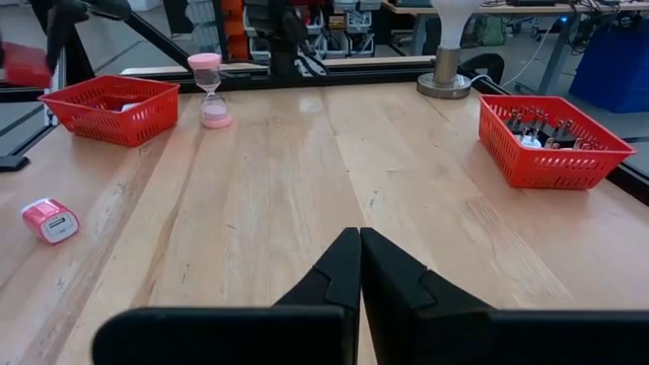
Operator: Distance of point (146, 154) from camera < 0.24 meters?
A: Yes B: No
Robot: B
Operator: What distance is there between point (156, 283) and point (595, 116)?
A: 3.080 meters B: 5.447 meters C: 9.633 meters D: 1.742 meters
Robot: A
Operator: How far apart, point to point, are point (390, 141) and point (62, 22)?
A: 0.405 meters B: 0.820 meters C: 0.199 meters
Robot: A
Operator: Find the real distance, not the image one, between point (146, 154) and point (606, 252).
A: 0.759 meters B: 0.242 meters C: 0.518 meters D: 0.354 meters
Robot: C
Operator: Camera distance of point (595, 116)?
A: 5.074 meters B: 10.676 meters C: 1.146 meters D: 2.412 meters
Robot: D
